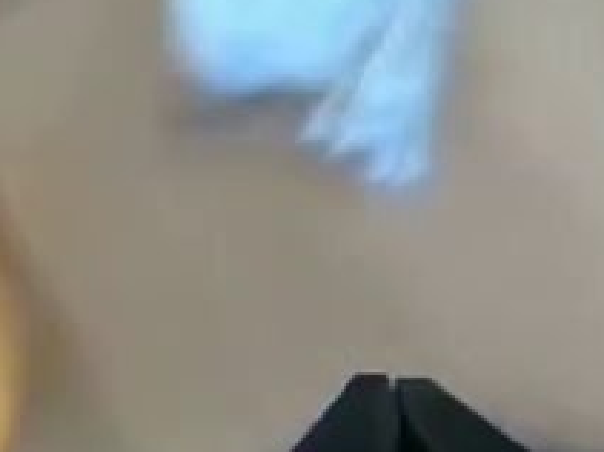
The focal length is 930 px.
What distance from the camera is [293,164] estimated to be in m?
0.28

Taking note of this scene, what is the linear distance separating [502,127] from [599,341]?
7.2 cm

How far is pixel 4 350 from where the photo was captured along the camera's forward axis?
0.892 feet

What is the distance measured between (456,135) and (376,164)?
0.098ft

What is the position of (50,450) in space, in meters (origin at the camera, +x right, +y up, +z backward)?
(-0.074, -0.066, -0.273)

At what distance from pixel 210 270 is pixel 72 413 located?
2.31 inches

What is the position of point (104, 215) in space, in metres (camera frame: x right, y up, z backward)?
(-0.059, 0.003, -0.278)

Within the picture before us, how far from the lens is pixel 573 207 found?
285mm

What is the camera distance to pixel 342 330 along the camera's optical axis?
279 millimetres

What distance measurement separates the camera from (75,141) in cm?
27.9

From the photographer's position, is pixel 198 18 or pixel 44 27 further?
pixel 44 27

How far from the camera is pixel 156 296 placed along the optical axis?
10.90 inches

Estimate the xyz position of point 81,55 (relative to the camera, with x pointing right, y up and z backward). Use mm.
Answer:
(-66, 51, -280)

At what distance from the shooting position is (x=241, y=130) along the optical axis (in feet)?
0.92

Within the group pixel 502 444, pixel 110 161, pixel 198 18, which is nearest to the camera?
pixel 502 444

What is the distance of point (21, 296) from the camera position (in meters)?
0.28

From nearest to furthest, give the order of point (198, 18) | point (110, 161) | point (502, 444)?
point (502, 444) → point (198, 18) → point (110, 161)

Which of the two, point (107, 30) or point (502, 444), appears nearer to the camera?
point (502, 444)

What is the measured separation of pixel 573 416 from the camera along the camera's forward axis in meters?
0.28

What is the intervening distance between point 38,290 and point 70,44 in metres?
0.07

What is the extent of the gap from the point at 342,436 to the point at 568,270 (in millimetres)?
213

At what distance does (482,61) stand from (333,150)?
5.6 cm

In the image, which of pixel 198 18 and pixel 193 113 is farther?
pixel 193 113
